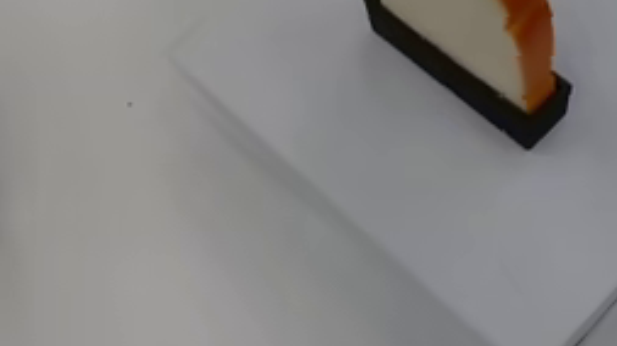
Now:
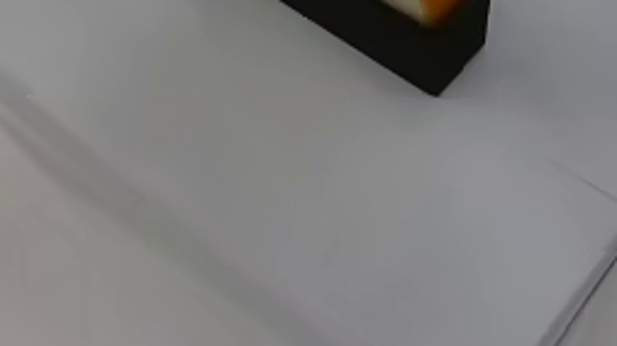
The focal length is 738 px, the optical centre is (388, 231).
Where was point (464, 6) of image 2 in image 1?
[553, 98]
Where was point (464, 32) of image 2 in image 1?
[551, 114]
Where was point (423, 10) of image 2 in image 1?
[525, 106]
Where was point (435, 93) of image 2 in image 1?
[528, 147]
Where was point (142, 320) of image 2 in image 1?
[306, 272]
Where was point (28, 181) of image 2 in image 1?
[222, 163]
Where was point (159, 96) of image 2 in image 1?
[339, 136]
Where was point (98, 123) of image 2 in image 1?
[299, 153]
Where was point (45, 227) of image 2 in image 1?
[236, 199]
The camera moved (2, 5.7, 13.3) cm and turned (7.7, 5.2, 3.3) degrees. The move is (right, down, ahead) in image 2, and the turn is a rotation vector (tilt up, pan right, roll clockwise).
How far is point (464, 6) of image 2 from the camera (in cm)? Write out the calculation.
In image 1: (553, 98)
Lens distortion: small
With the camera's turn undone = (553, 98) rotated by (-7.7, -5.2, -3.3) degrees = (477, 193)
Parallax in y = 193 - 6 = 187 px
Pixels from centre = 193 - 231 = -38 px
Depth = (focal length × move down - pixels from centre × move ahead) / parallax = (738 × 5.7 - (-38) × 13.3) / 187 = (4206.6 - (-505.4)) / 187 = 4712 / 187 = 25.2 cm
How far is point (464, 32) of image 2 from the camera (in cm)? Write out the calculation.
In image 1: (551, 114)
Lens distortion: small
With the camera's turn undone = (551, 114) rotated by (-7.7, -5.2, -3.3) degrees = (476, 208)
Parallax in y = 208 - 32 = 176 px
Pixels from centre = 208 - 231 = -23 px
Depth = (focal length × move down - pixels from centre × move ahead) / parallax = (738 × 5.7 - (-23) × 13.3) / 176 = (4206.6 - (-305.9)) / 176 = 4512.5 / 176 = 25.6 cm
